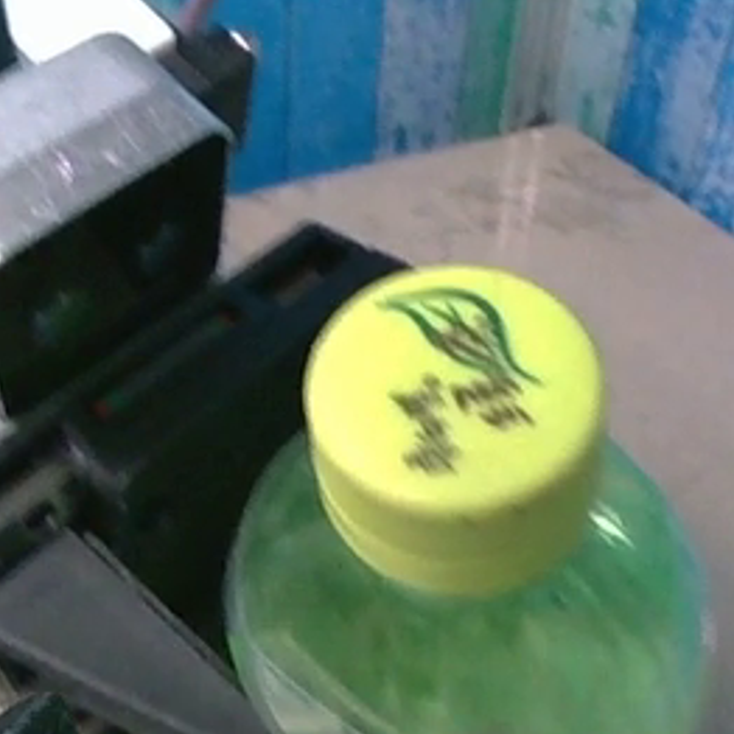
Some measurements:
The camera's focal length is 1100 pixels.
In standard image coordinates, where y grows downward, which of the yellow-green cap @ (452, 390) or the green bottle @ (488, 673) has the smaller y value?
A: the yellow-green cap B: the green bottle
A
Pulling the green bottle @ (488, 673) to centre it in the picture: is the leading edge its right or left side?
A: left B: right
A
